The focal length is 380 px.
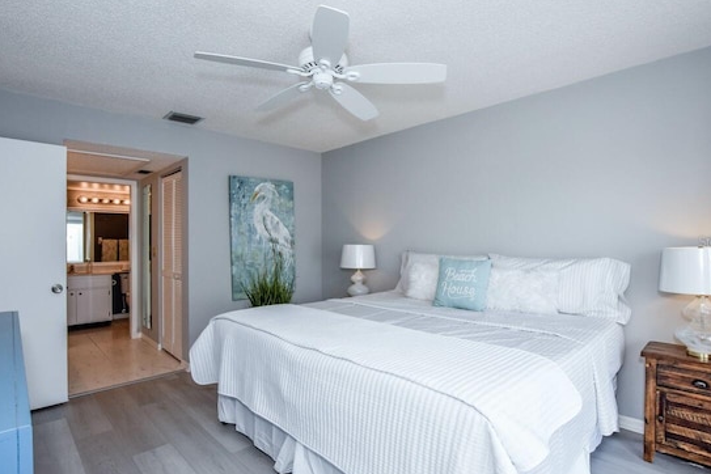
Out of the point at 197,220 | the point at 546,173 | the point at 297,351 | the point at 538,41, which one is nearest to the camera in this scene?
the point at 297,351

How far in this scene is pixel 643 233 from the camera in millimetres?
2650

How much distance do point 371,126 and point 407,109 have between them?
574mm

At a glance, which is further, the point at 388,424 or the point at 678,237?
the point at 678,237

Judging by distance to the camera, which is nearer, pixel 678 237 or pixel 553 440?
pixel 553 440

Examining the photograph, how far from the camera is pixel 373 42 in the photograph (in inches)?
88.3

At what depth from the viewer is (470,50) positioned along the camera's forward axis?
239cm

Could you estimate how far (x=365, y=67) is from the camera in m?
1.97

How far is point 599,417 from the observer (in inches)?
81.6

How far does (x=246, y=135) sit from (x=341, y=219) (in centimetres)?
153

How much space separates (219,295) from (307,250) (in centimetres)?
131

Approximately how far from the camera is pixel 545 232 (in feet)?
10.2

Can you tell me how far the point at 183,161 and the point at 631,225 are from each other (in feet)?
13.1

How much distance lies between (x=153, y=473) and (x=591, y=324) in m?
2.75

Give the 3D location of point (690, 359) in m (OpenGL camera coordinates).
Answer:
(1.85, -0.68, -2.14)

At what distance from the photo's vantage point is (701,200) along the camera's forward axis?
96.5 inches

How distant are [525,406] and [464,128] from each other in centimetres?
282

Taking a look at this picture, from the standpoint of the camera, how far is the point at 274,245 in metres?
4.50

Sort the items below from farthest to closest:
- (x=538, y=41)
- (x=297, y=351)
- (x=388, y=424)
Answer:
(x=538, y=41), (x=297, y=351), (x=388, y=424)

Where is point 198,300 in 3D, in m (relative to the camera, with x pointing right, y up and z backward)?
(-1.64, -0.66, -3.84)

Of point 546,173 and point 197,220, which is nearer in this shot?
point 546,173

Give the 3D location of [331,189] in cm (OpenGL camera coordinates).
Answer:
(-32, 63, -498)

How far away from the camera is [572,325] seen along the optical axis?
236cm
